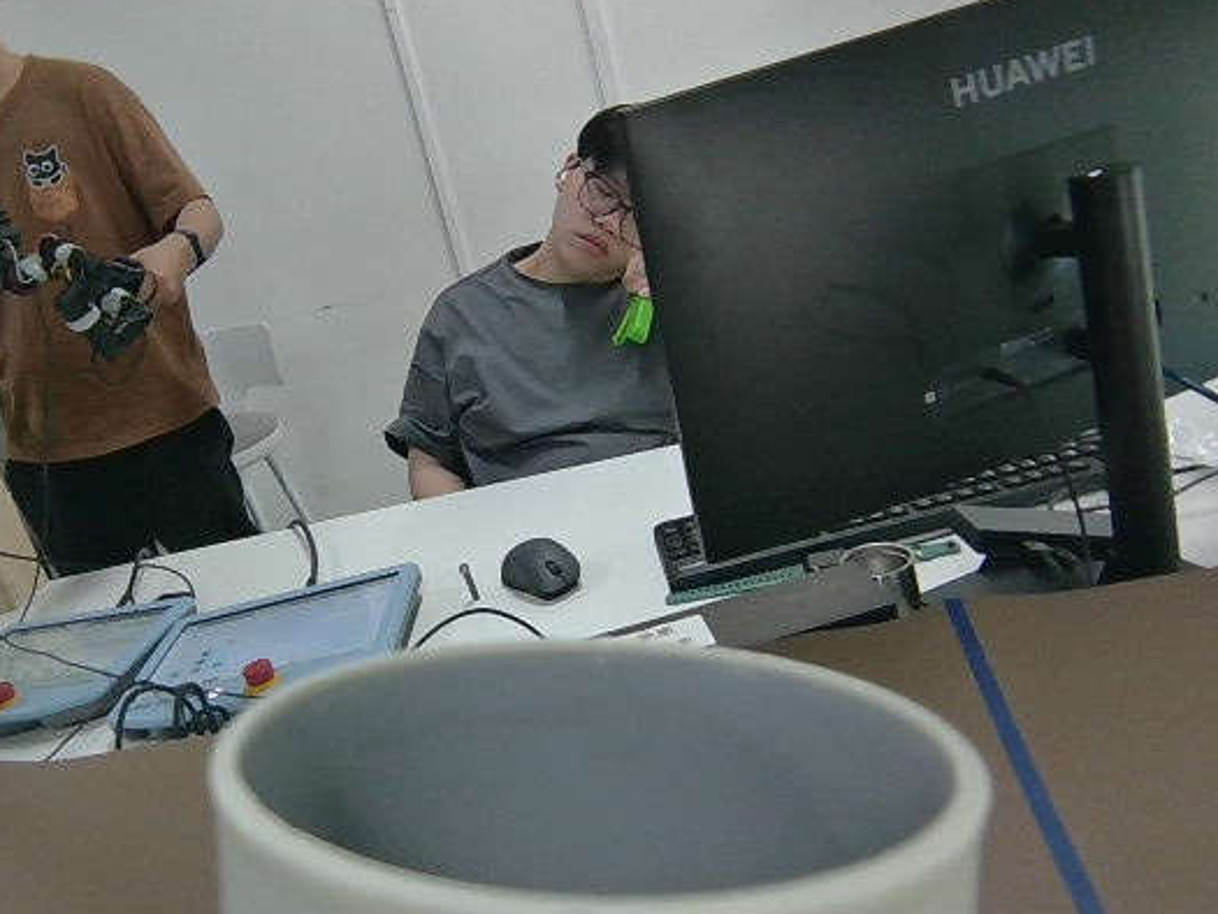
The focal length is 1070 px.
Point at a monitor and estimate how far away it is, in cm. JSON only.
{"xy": [866, 277], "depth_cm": 70.0}
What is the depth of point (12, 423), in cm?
189.0
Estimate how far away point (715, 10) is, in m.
2.311
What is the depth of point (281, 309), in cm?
269.2
